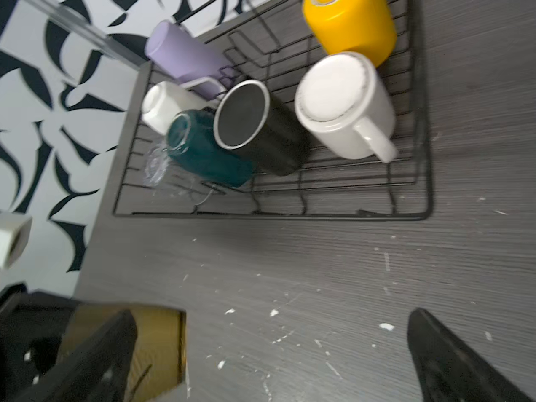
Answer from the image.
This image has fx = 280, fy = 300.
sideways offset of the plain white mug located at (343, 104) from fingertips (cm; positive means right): +6.0
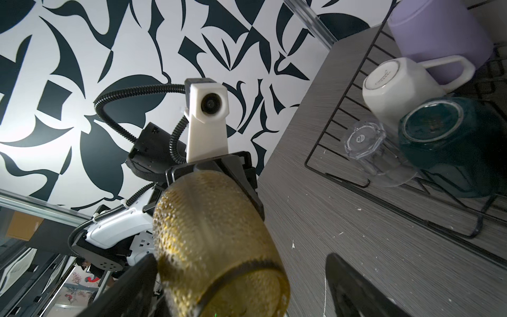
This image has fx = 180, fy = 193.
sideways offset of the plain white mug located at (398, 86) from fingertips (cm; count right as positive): +20.7
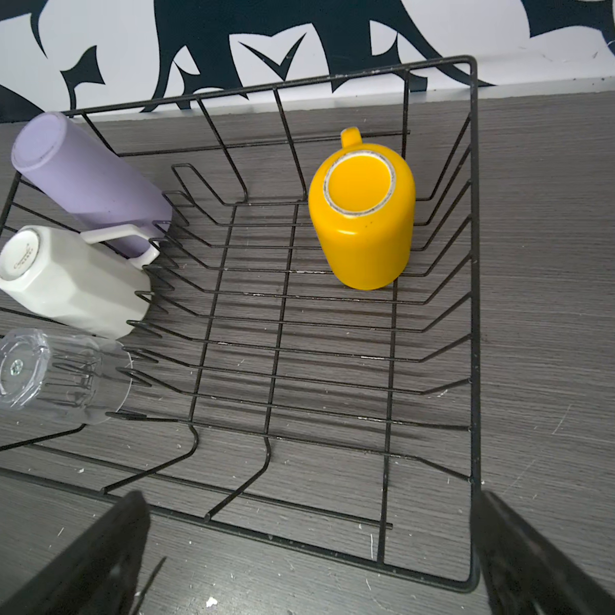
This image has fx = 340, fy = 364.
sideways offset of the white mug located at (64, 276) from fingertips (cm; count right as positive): -21.2
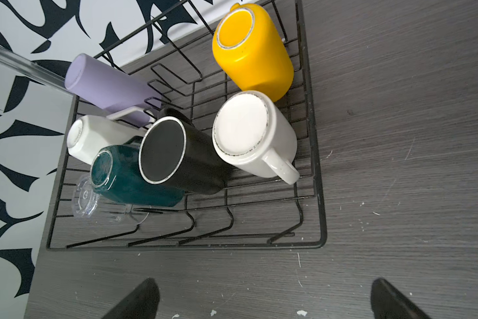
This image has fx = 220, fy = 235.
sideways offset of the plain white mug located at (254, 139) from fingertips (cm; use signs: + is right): -1.6
